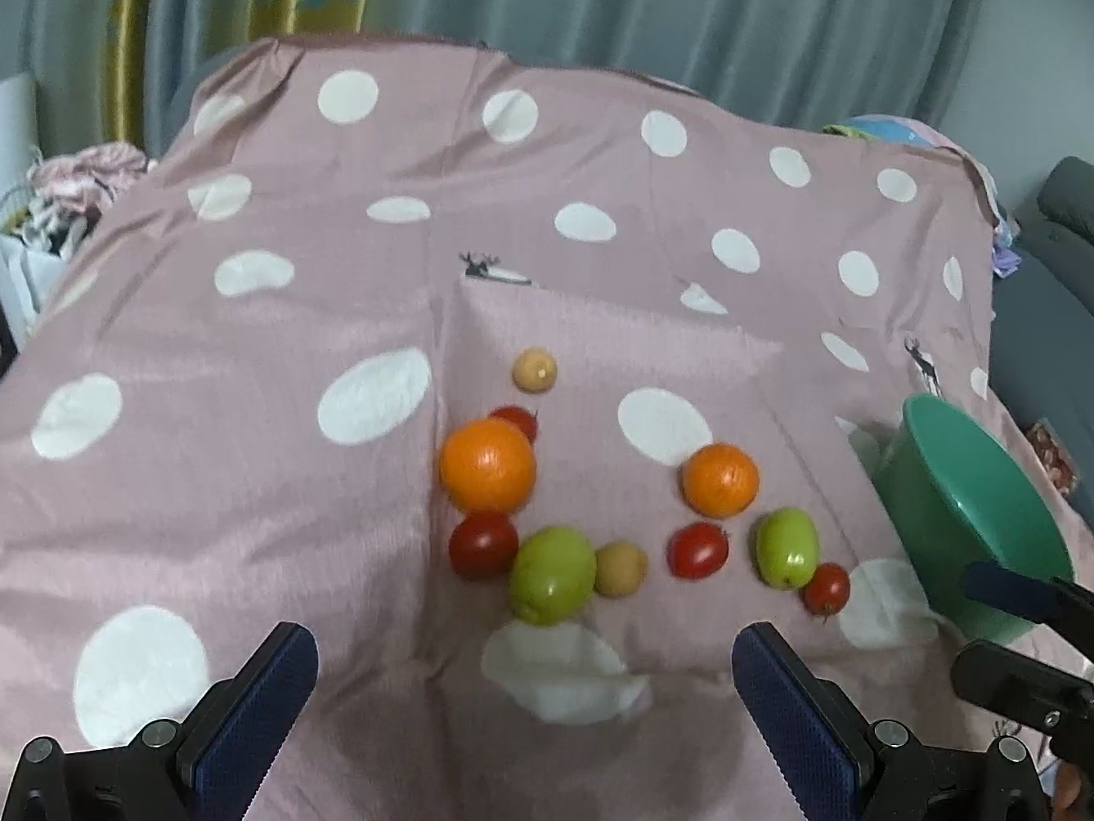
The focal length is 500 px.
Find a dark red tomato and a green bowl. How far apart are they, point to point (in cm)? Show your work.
Dark red tomato: at (697, 550), depth ≈ 23.0 cm
Green bowl: at (924, 484), depth ≈ 22.9 cm
Offset across the image ≈ 15.6 cm
Depth offset = 23.0 - 22.9 = 0.1 cm
Straight-line distance = √(offset across the image² + depth offset²) = √(15.6² + 0.1²) = 15.6 cm
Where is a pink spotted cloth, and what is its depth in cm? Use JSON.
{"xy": [206, 450], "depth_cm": 22.6}
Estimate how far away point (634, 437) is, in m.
0.307
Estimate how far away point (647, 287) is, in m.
0.450
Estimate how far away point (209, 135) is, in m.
0.364
